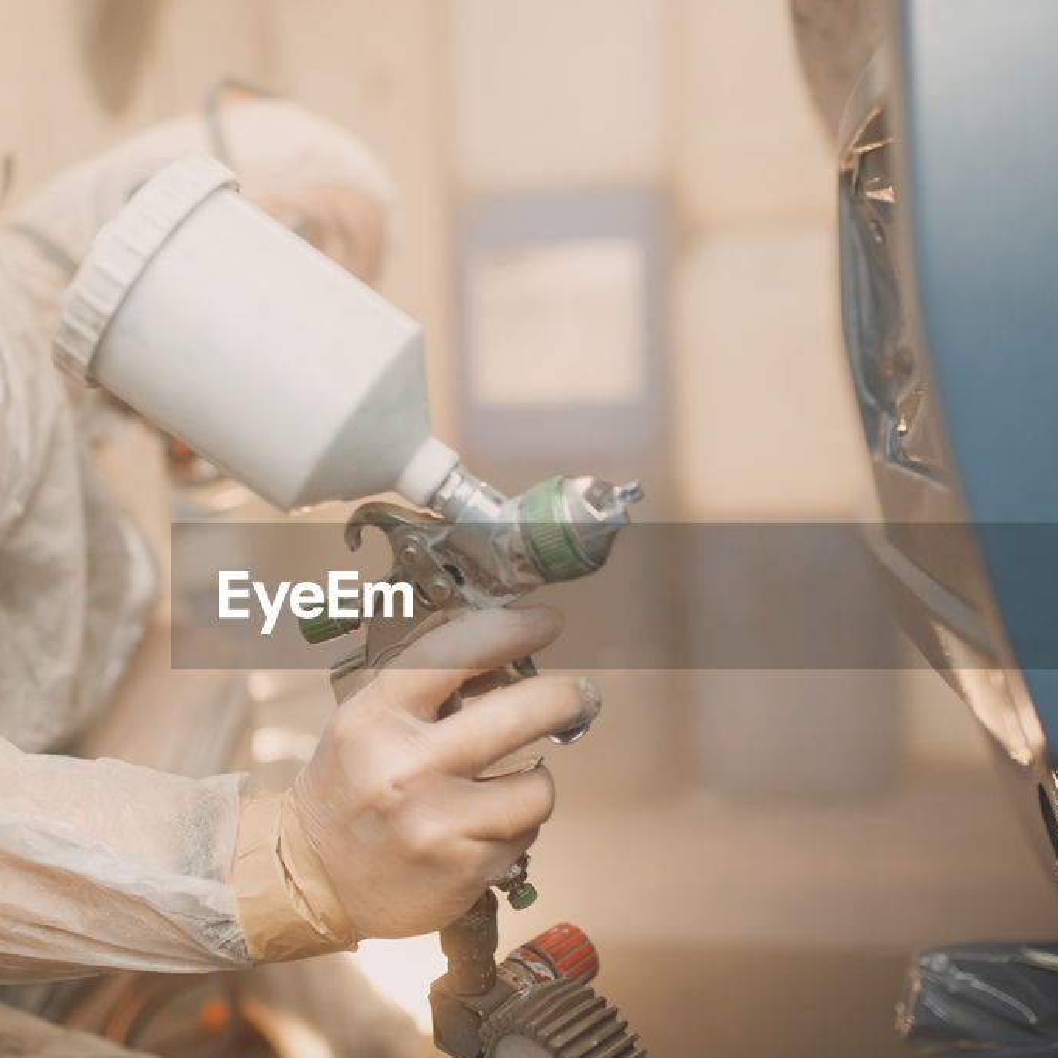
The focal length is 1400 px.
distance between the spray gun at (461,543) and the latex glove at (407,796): 3.4 inches.
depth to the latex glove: 18.6 inches.
